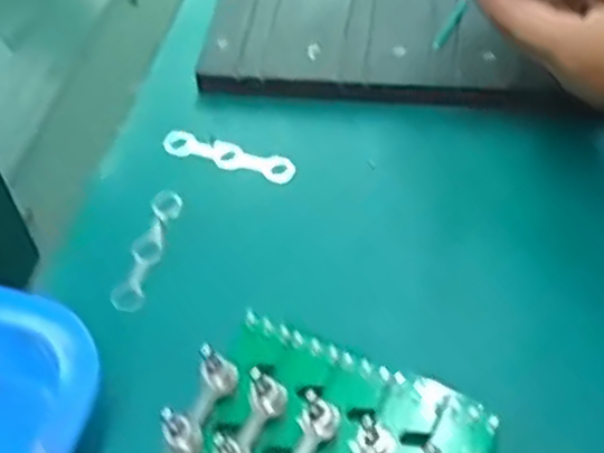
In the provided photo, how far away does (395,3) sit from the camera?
568 millimetres

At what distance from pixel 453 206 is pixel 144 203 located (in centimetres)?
17.4

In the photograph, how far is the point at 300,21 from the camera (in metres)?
0.56

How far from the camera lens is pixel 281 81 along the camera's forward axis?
53.0cm

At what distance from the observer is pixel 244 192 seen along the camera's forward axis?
496mm

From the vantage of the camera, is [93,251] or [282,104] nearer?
[93,251]

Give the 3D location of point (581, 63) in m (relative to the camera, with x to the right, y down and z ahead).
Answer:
(0.132, -0.077, 0.416)

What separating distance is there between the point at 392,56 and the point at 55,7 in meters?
0.25

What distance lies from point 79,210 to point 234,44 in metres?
0.15

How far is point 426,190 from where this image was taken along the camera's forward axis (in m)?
0.49

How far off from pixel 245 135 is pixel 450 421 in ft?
0.71

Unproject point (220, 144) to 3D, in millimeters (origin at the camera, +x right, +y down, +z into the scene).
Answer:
(-48, -48, 513)

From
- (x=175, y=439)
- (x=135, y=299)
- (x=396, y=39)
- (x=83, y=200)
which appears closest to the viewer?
(x=175, y=439)

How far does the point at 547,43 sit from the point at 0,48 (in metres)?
0.37

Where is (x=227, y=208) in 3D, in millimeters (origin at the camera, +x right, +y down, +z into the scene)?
(-42, -10, 492)

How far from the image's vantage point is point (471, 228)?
0.48m

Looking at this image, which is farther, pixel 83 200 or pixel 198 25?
pixel 198 25

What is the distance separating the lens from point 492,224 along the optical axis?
0.48 metres

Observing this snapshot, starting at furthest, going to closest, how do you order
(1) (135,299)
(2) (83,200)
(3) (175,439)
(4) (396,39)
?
(4) (396,39), (2) (83,200), (1) (135,299), (3) (175,439)

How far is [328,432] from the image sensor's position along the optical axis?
0.38 m

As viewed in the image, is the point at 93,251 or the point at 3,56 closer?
the point at 93,251

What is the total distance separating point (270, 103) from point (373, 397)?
0.677 feet

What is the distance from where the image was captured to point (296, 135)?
509mm
